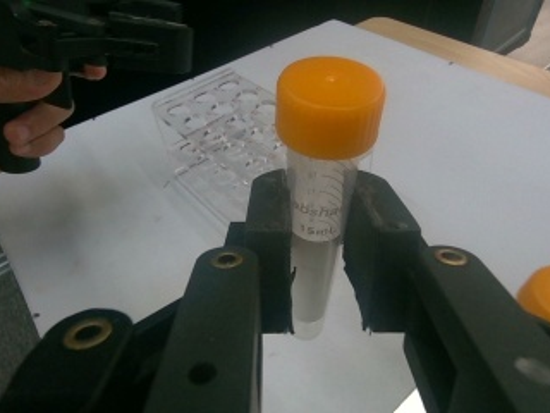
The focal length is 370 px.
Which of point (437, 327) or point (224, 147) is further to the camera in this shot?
point (224, 147)

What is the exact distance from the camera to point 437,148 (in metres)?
0.340

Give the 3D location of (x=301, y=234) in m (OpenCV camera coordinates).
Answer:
(0.006, 0.007, 0.087)

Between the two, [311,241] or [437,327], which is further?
[311,241]

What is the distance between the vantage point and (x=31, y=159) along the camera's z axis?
0.243m

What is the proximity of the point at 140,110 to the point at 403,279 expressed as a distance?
40.6 centimetres

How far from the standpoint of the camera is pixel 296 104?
60 millimetres

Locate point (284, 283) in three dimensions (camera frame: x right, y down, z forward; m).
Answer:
(0.002, 0.016, 0.078)

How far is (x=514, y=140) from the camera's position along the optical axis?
340 mm

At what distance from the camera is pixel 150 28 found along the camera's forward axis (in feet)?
0.610

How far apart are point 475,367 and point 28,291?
30.5 cm

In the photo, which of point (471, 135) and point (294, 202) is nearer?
point (294, 202)

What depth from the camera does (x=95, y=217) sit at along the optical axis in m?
0.315

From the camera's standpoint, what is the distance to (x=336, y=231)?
0.087m

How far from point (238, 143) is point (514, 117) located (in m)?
0.289

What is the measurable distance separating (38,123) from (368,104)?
0.229 metres

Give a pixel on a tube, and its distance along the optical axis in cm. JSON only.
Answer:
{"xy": [322, 162], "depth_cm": 6.8}

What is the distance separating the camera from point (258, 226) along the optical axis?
0.076 m
